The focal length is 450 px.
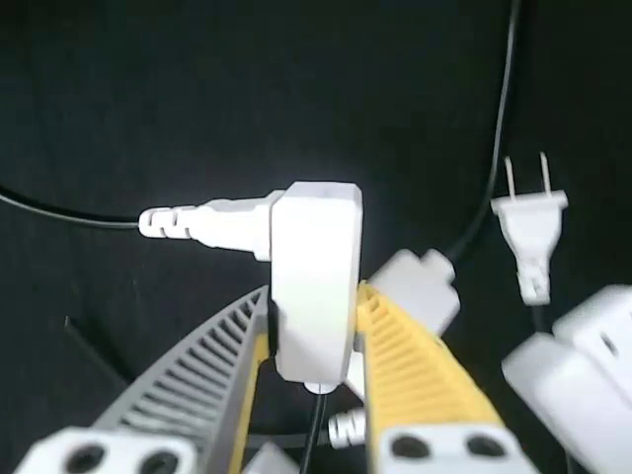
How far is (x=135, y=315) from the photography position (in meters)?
0.192

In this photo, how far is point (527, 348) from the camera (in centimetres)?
15.6

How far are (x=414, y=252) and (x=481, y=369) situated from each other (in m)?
0.050

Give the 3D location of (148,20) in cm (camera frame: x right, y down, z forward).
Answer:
(-7.1, -9.5, 20.3)

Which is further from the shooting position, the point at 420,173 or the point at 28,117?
the point at 28,117

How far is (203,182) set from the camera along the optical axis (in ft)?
0.633

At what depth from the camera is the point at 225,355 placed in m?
0.097

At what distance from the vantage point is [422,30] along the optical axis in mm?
185

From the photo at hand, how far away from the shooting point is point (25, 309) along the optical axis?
20.0 cm

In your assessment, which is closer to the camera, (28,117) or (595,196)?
(595,196)

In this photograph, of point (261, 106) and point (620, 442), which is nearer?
point (620, 442)

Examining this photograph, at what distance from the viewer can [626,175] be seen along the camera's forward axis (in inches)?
6.64

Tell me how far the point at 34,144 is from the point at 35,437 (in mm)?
130

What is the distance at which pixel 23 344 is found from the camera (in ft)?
0.652

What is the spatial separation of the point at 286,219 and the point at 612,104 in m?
0.146

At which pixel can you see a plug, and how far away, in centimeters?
(313, 257), 10.8 centimeters

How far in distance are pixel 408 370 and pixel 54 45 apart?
21.4cm

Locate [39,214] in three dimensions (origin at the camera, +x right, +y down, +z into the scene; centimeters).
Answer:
(-12.0, -0.7, 20.3)
